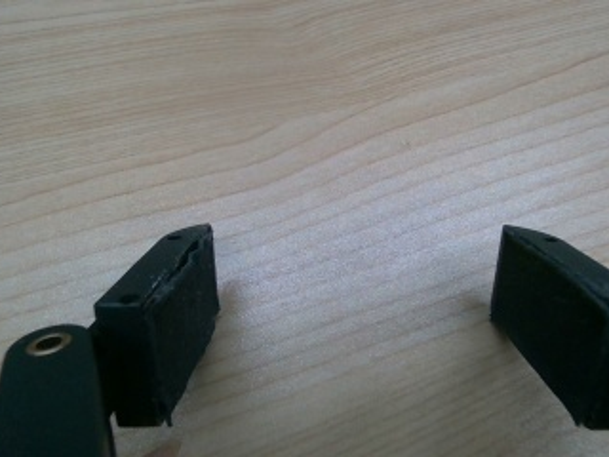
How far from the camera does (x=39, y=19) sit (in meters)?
0.167

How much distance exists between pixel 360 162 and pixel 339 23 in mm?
69

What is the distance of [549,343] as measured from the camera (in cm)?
7.5

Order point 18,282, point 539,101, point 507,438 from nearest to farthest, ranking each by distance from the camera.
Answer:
point 507,438, point 18,282, point 539,101

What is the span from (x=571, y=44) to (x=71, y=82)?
18.5cm

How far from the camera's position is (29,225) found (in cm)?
12.0

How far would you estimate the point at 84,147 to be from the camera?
5.27 inches

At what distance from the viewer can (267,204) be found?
12.1 centimetres

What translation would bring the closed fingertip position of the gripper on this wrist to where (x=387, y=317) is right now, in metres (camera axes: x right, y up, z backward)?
(0.009, -0.015, 0.009)

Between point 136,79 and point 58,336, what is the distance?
0.112 metres

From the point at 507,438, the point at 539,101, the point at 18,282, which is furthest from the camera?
the point at 539,101

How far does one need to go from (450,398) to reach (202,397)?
0.057m

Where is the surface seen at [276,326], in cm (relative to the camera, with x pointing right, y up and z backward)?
(-0.7, -2.5, -10.4)

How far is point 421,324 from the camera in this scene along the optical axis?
10.3 centimetres

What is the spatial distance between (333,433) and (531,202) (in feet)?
0.278

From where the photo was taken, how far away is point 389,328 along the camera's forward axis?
4.05 inches

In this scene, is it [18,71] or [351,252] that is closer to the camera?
[351,252]

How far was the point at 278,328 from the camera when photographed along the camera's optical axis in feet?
0.340

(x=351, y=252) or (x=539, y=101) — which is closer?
(x=351, y=252)

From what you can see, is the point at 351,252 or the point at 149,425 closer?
the point at 149,425

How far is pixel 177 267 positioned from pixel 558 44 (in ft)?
0.529

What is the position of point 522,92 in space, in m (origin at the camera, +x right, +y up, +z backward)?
(0.076, 0.047, -0.141)

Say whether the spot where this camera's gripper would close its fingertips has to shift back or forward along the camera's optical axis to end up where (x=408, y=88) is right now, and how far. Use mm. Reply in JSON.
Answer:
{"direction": "forward", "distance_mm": 30}

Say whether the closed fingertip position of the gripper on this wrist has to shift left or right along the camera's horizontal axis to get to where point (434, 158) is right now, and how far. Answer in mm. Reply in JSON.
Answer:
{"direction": "right", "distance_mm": 28}

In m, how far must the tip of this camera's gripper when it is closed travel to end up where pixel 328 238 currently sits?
0.008

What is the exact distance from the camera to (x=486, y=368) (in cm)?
9.7

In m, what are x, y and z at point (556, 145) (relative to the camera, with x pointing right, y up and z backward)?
(0.080, 0.026, -0.129)
